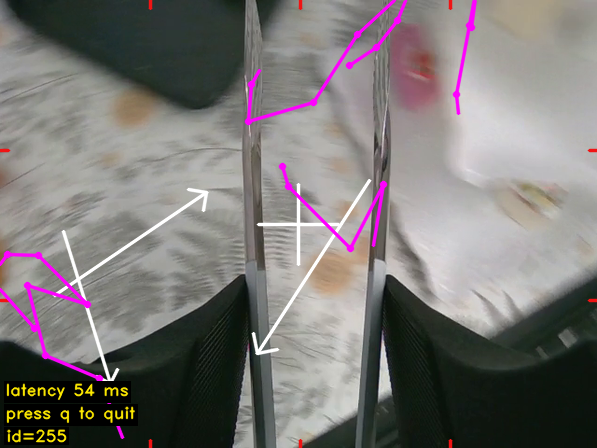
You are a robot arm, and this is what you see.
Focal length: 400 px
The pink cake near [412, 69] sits 0.334 m from the camera.
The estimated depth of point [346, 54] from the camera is 0.385 m.
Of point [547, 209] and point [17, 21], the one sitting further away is point [17, 21].
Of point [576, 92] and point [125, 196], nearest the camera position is point [576, 92].
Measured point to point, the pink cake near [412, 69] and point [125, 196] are 0.276 m apart.
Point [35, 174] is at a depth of 0.377 m.
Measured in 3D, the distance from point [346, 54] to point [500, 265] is 0.243 m.
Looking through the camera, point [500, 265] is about 0.341 m away.
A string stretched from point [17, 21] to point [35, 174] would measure 0.156 m.
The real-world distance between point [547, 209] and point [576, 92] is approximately 0.140 m.
